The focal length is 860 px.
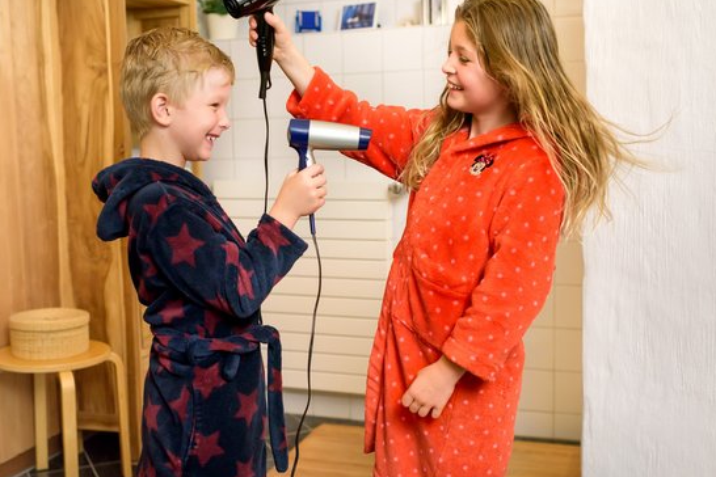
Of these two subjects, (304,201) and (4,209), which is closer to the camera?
(304,201)

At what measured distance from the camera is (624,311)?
2.07 meters

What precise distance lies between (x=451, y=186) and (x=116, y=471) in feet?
5.69

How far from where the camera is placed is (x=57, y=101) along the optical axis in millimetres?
2821

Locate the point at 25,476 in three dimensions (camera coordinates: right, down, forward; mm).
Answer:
(-1077, 771, 2752)

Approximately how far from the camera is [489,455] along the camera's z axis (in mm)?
1614

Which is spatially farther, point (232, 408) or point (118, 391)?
point (118, 391)

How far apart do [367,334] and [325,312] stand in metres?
0.18

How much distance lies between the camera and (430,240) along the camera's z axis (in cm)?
163

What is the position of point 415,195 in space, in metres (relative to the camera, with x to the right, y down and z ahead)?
(0.12, -0.09, 1.76)

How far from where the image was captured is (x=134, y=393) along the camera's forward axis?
287cm

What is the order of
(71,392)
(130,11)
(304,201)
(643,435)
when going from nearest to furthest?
(304,201) < (643,435) < (71,392) < (130,11)

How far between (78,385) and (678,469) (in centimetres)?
195

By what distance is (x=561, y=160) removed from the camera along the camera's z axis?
1588 millimetres

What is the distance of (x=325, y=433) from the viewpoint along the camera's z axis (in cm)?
311

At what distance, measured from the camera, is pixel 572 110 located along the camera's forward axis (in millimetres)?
1607

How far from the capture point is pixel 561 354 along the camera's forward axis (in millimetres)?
3087

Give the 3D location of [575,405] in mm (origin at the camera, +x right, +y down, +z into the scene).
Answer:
(775, 598, 3106)

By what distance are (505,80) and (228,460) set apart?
0.84 meters

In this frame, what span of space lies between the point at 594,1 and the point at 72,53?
1672mm

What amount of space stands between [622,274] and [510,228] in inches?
25.6

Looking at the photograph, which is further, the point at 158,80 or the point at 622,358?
the point at 622,358

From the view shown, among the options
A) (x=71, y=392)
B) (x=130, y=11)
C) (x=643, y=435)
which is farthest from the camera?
(x=130, y=11)
